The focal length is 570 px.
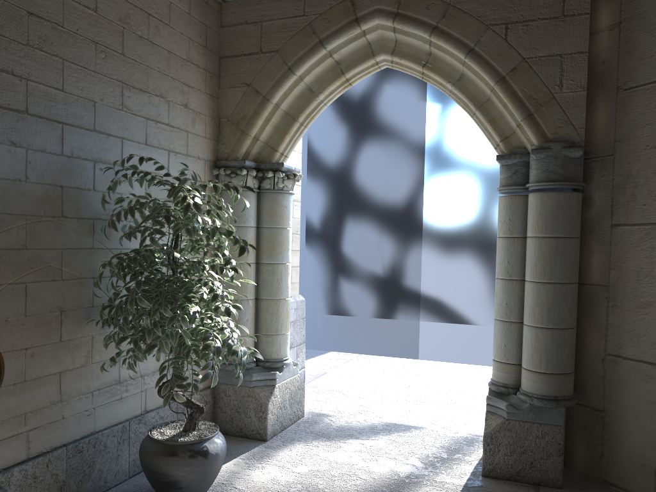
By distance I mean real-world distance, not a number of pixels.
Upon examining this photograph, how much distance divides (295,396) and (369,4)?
2.49m

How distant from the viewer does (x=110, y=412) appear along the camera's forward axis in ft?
9.15

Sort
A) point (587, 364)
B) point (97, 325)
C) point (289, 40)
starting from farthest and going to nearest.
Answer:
point (289, 40), point (587, 364), point (97, 325)

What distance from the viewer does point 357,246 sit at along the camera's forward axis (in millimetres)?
9704

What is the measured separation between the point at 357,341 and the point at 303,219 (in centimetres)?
235

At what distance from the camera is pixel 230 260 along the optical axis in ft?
8.18

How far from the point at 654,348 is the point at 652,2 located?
1.66m

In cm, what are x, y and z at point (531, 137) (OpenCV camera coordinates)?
(105, -70, 293)

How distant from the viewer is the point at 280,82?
3413 millimetres

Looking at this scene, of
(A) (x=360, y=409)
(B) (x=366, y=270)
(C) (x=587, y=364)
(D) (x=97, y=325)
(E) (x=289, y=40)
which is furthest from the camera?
(B) (x=366, y=270)

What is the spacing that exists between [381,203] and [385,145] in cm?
52

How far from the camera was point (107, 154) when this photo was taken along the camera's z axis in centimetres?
270

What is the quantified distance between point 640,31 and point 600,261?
1.15 meters

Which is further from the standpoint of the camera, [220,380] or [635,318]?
[220,380]

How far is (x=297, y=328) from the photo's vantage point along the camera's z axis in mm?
4782

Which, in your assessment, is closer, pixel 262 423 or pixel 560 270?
pixel 560 270

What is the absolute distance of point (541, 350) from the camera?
9.55ft

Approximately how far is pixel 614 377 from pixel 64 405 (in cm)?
267

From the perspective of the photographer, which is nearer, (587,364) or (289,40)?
(587,364)

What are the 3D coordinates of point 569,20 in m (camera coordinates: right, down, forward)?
(1.21, -1.26, 2.84)

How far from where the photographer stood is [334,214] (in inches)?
209

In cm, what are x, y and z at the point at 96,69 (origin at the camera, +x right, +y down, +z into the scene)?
(-107, -94, 262)

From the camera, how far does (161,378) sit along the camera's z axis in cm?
232
